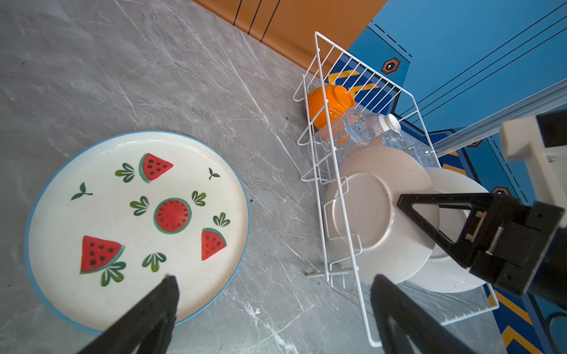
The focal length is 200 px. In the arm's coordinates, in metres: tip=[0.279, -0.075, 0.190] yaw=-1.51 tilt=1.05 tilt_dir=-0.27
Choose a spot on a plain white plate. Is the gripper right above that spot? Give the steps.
Plain white plate: pixel (441, 277)
Where the gripper would land: (200, 289)
Offset right in the image ≈ 0.346 m
Offset up in the image ≈ 0.013 m
Image right, in the arm's axes = (cos(yaw), sin(yaw)) = (cos(-1.51), sin(-1.51)) = (0.061, -0.998)
Image up, in the arm's axes = (-sin(yaw), cos(yaw)) = (0.998, 0.061)
Move = offset right · image right + offset up · image up = 0.346 · (0.061, -0.998) + 0.013 · (0.998, 0.061) = (0.034, -0.345) m
New position = tip + move = (0.279, -0.075) + (0.034, -0.345) = (0.313, -0.420) m
Length of the move = √(0.034² + (-0.345)²) = 0.347 m
Lined up (within 0.02 m)? 0.347 ≥ 0.02, so no
